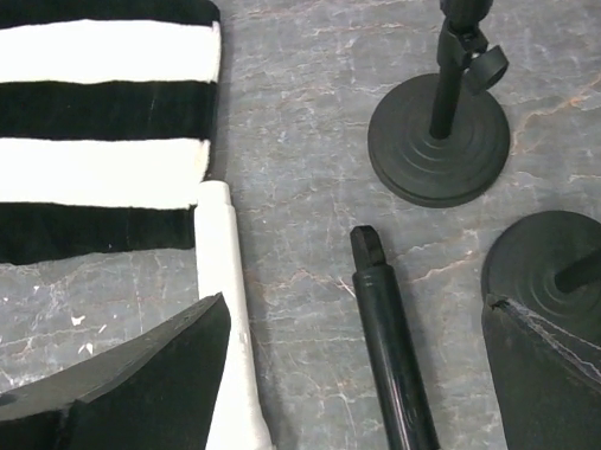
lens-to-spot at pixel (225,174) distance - 43cm
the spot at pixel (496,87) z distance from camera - 41cm
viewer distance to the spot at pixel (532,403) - 10cm
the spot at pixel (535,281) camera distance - 35cm
